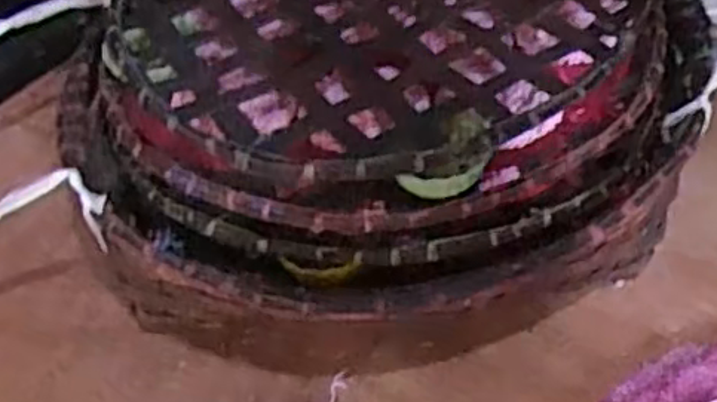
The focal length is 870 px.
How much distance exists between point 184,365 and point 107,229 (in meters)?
0.099

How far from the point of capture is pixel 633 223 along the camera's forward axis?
0.510 metres

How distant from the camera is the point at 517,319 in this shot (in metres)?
0.548

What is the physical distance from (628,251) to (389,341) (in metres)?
0.165

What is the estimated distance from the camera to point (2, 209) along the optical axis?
1.825 ft

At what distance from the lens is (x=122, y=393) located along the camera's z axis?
558 mm

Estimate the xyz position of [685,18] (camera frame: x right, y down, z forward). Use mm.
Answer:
(244, -137, 622)

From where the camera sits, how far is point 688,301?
1.798 ft

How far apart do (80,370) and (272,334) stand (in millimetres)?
122

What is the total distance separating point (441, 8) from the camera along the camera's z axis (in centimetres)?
61.4

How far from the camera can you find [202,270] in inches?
19.66

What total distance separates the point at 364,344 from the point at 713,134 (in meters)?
0.326

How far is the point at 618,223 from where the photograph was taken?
0.496 metres

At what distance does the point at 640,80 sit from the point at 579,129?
0.225 feet

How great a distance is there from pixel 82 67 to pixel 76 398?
240mm

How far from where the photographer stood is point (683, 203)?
0.609 m

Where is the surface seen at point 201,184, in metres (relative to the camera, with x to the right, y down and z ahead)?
(-0.090, -0.010, 0.524)

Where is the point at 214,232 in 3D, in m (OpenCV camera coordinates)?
(-0.082, 0.018, 0.523)
